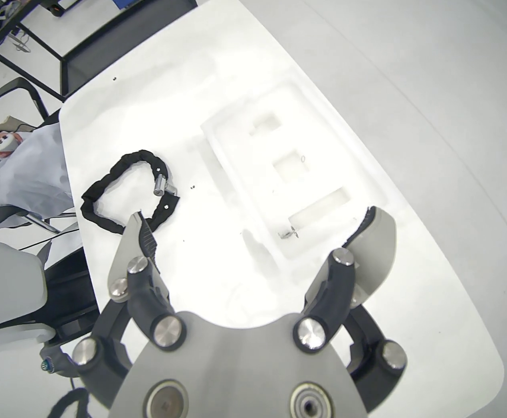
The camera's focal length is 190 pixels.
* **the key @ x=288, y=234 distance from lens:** 295 mm
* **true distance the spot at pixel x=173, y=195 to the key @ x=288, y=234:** 233 mm
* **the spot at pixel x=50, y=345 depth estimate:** 642 mm
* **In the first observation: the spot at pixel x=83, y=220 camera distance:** 409 mm
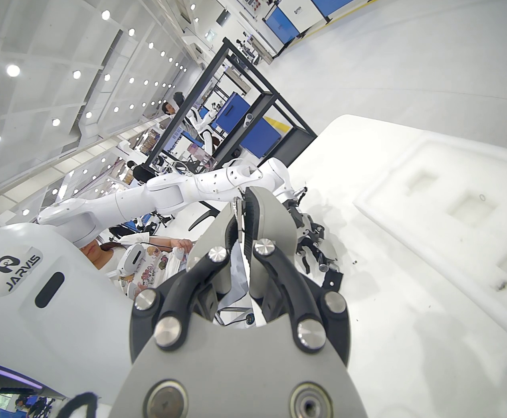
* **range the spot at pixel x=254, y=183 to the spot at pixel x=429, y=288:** 374 mm
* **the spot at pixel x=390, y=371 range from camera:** 265 mm
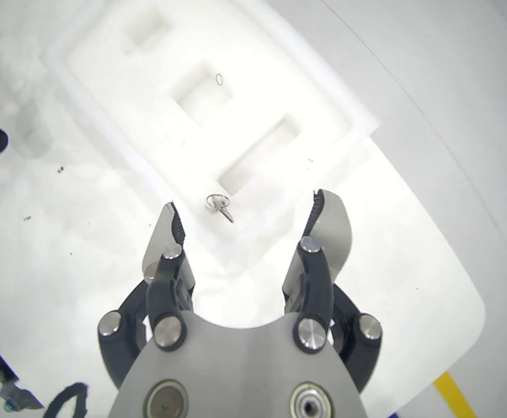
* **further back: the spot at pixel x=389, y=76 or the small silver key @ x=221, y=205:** the spot at pixel x=389, y=76
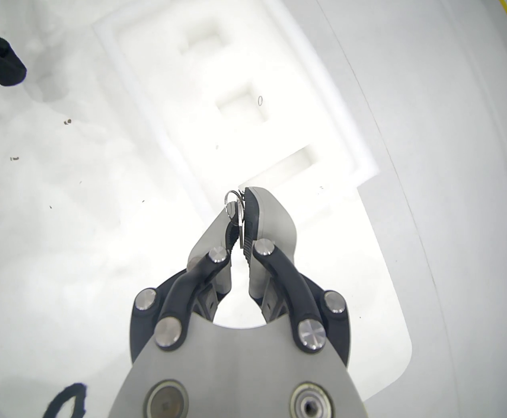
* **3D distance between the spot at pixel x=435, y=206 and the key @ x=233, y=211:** 377 mm
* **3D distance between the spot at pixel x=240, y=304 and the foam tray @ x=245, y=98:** 250 mm
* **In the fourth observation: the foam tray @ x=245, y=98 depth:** 208 mm
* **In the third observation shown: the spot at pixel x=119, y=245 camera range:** 221 mm
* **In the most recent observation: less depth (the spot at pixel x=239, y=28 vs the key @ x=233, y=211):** the key @ x=233, y=211
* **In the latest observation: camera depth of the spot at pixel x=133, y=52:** 180 mm
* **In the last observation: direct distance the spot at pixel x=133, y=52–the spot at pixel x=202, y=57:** 73 mm
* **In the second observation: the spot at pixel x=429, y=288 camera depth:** 282 mm
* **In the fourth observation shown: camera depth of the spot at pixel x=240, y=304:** 245 mm
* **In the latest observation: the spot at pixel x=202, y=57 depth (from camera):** 196 mm
